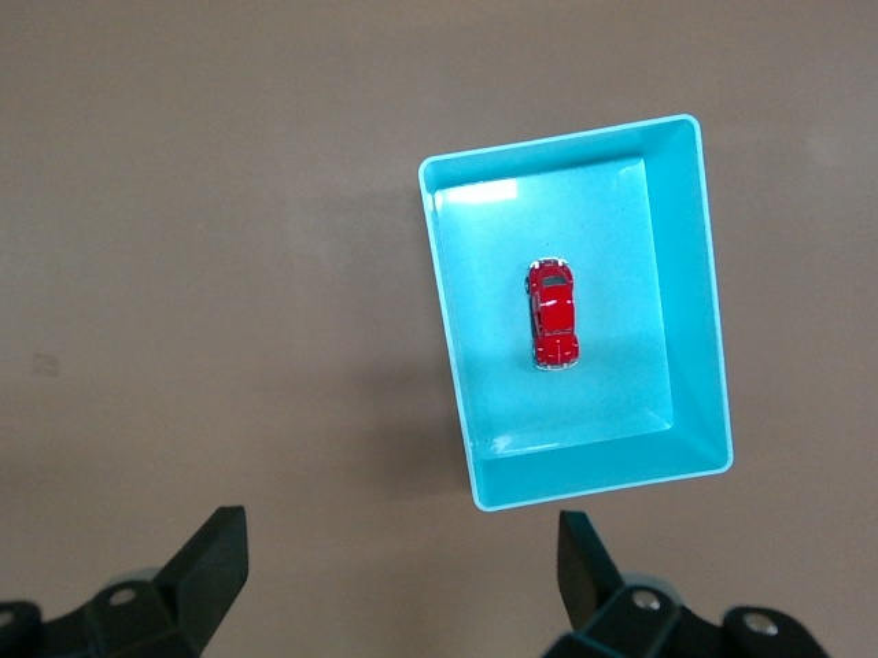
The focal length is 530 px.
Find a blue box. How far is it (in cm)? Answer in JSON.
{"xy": [700, 317], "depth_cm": 49.2}
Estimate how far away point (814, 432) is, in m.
0.58
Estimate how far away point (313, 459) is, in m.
0.58
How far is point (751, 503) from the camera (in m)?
0.59
